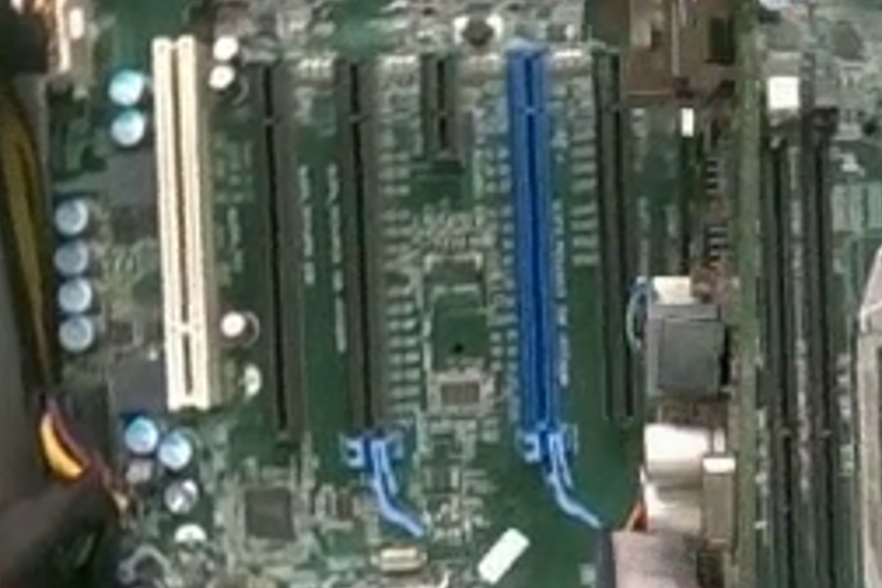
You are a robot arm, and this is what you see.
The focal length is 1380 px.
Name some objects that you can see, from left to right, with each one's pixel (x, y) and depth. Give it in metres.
white expansion slot: [180, 68], 0.316 m
black memory slot: [271, 89], 0.322 m
black memory slot: [355, 78], 0.324 m
blue expansion slot: [544, 442], 0.324 m
black memory slot: [617, 236], 0.326 m

